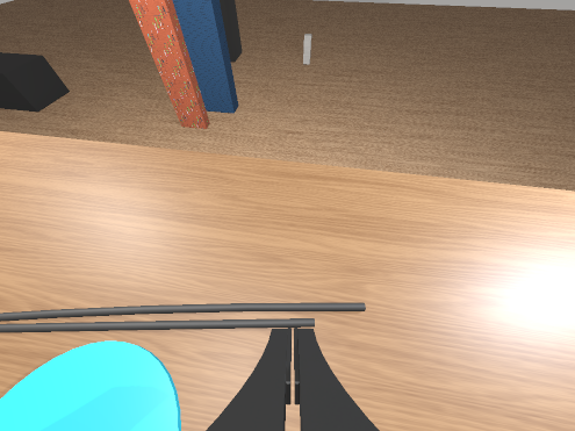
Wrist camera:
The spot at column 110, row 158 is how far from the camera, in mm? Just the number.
240
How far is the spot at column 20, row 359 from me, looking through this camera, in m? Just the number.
0.134
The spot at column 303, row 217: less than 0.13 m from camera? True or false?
false
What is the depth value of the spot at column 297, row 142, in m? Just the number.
1.291
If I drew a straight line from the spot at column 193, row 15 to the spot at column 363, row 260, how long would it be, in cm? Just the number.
144.9
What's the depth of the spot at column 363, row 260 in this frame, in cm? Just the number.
16.8
